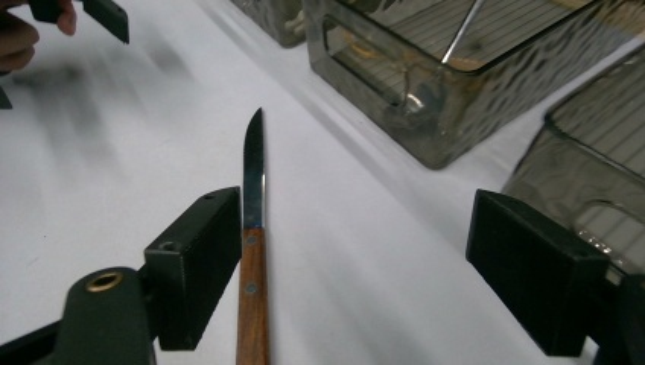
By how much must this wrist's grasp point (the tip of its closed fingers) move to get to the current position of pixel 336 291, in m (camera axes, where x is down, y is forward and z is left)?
(0.051, 0.063, 0.001)

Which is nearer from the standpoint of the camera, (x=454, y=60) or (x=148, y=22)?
(x=454, y=60)

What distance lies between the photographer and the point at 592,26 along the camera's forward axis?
0.659ft

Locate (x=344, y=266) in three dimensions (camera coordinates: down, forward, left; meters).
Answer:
(0.047, 0.183, -0.012)

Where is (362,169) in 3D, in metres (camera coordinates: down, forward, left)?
(-0.009, 0.220, -0.027)

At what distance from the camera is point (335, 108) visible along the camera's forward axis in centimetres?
25.6

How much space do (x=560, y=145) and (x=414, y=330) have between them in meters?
0.10

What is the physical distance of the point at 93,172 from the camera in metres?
0.24

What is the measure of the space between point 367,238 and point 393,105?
0.09 meters

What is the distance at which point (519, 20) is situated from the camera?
1.001ft

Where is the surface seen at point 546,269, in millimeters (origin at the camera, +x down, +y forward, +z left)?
(19, 69, -48)

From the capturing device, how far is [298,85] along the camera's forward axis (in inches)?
10.86

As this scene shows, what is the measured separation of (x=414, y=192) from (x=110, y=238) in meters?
0.19

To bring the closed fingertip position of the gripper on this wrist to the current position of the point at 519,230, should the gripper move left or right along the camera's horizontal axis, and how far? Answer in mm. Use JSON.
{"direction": "right", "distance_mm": 37}

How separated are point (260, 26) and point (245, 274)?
0.26 m

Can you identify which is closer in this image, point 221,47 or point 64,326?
point 64,326

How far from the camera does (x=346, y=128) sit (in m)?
0.24

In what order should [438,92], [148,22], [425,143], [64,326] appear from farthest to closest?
[148,22]
[425,143]
[438,92]
[64,326]

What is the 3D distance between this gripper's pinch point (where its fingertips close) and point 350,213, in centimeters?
9.1

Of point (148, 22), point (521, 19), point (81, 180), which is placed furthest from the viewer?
point (148, 22)

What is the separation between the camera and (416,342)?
0.16m

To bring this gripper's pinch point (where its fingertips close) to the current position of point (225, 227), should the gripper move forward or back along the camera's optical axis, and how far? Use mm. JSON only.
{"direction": "back", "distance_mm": 27}

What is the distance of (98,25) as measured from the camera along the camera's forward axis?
36.6 centimetres

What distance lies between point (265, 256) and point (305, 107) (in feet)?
0.41

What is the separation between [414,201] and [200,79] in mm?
215

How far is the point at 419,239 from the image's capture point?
188 mm

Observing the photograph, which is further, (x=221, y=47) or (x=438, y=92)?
(x=221, y=47)
